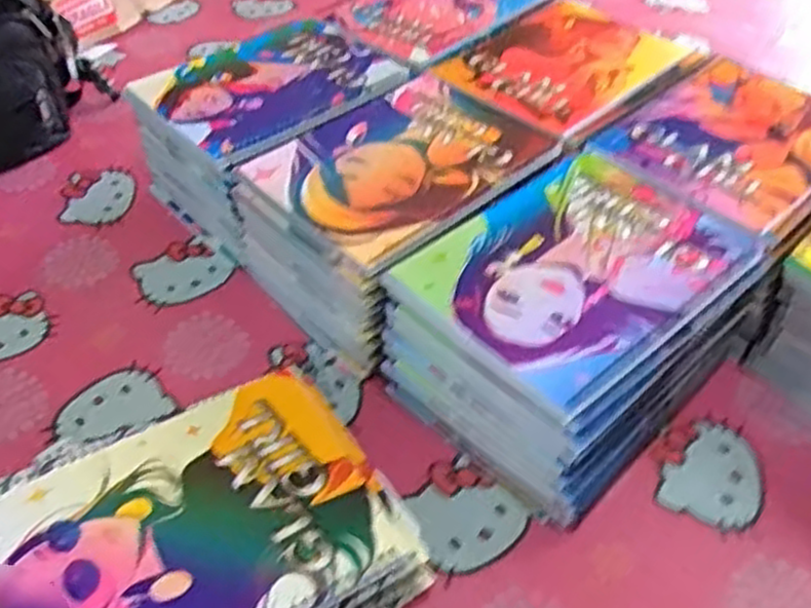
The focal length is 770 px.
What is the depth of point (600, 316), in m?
0.474
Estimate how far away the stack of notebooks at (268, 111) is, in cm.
70.5
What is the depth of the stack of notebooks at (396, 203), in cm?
61.1
